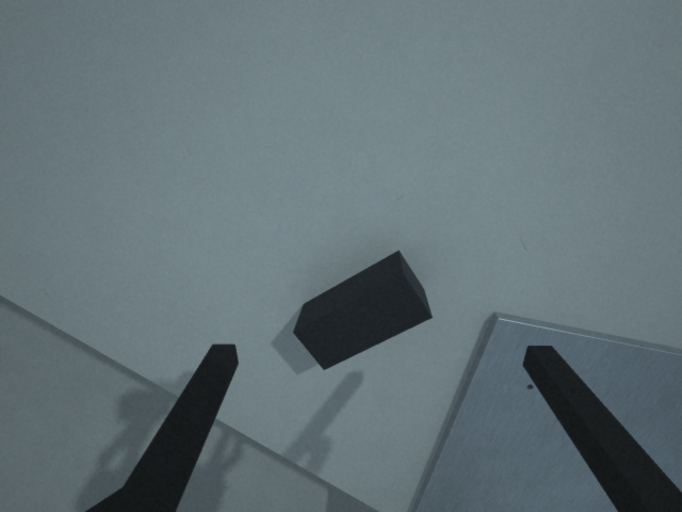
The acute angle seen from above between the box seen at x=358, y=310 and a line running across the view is 34 degrees.
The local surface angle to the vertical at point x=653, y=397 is 90 degrees.
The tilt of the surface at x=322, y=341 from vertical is 90 degrees.
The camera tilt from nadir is 23 degrees.
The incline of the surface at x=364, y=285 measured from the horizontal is 90 degrees.
